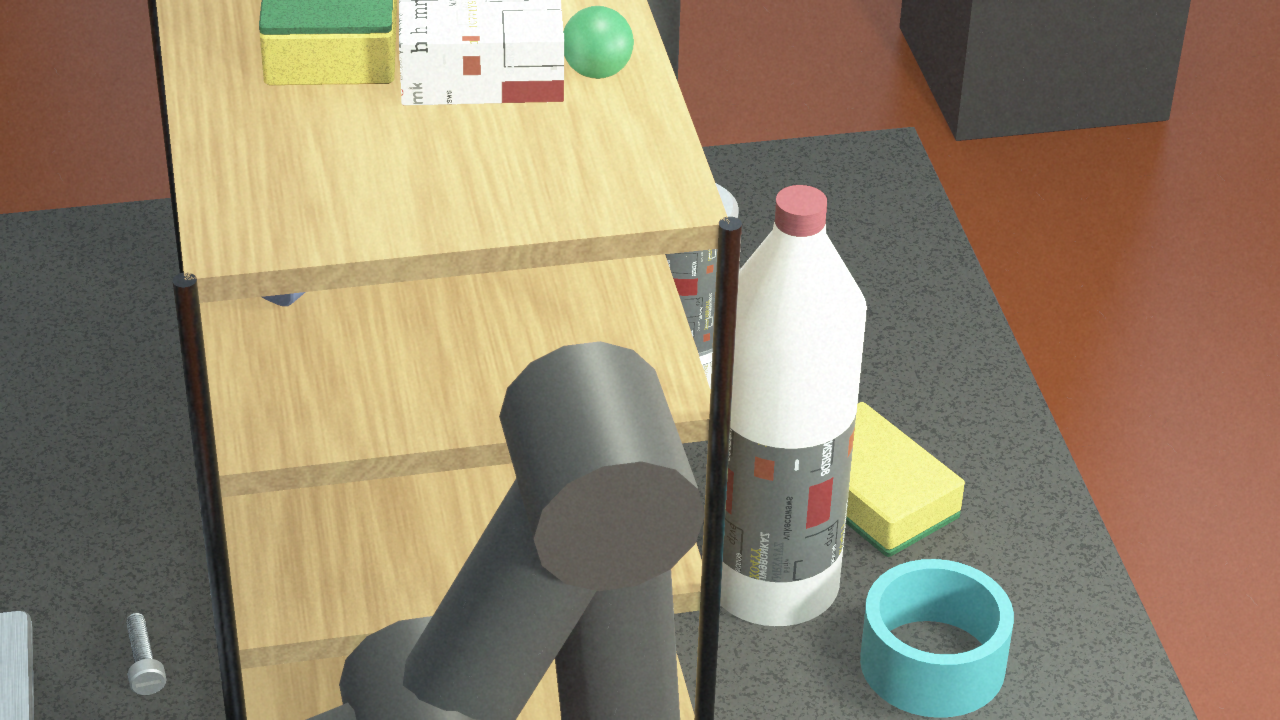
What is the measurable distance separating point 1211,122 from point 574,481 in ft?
8.08

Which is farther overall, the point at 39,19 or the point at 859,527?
the point at 39,19

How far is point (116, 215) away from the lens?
6.581ft

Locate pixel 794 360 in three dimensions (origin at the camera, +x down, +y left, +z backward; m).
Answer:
(0.000, -0.092, -1.534)

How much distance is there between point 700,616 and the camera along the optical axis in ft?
4.93

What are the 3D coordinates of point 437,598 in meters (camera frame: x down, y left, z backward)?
(0.137, 0.116, -1.484)

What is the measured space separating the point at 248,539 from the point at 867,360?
553 millimetres

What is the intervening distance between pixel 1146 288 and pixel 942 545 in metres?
1.38

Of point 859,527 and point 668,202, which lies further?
point 859,527

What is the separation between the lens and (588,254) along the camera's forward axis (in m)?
1.32

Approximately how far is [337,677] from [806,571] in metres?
0.30

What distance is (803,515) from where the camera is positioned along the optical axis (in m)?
1.62

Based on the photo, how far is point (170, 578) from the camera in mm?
1701

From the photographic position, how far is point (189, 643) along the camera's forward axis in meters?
1.66

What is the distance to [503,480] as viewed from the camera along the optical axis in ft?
5.13

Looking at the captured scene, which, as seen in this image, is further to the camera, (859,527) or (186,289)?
(859,527)

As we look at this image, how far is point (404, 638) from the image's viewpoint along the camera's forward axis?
3.587ft

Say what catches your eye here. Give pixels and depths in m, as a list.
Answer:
- ball (597, 42): 1.396 m
